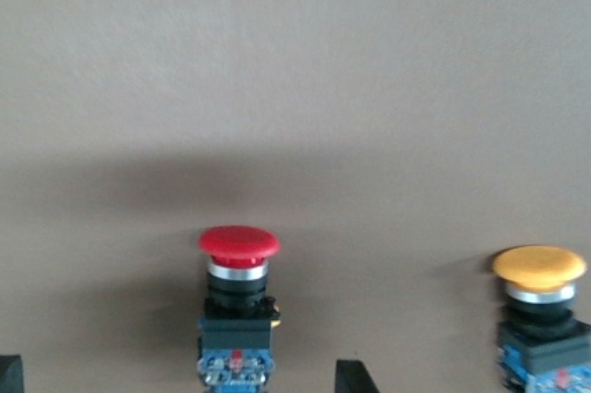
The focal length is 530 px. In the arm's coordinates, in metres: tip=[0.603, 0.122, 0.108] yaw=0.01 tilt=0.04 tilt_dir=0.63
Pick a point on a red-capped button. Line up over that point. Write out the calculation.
Red-capped button: at (235, 246)
Spot straight below the gripper: (189, 274)
Offset right in the image ≈ 0.023 m
Offset up in the image ≈ 0.019 m
Image right, in the arm's axes = (cos(yaw), sin(yaw)) = (cos(0.01), sin(0.01)) = (1.000, 0.010)
Image up, in the arm's axes = (-sin(yaw), cos(yaw)) = (-0.010, 1.000)
Move = offset right * image right + offset up * image up = 0.023 * (1.000, 0.010) + 0.019 * (-0.010, 1.000) = (0.023, 0.019) m
Goal = tip + move = (0.603, 0.122) + (0.023, 0.019) = (0.626, 0.141) m
Distance to move = sqrt(0.023^2 + 0.019^2) = 0.030 m
Lined up to begin with (within 0.02 m)? 0.030 >= 0.02, so no
